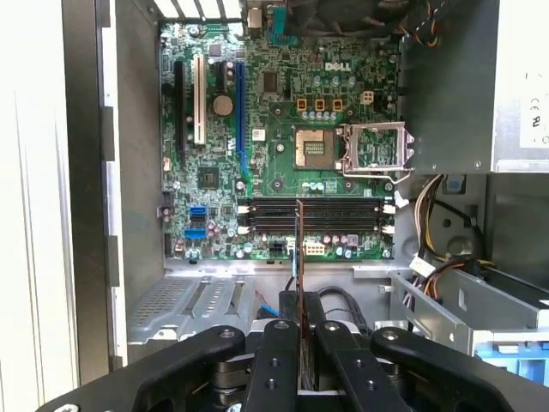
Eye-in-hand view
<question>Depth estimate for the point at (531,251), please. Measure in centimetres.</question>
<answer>30.2cm</answer>
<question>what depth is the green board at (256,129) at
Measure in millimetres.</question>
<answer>354mm</answer>
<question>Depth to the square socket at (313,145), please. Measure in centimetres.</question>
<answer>35.5cm</answer>
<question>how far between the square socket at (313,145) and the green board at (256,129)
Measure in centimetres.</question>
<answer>6.2cm</answer>
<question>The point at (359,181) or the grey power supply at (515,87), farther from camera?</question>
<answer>the point at (359,181)</answer>
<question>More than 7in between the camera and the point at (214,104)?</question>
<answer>yes</answer>
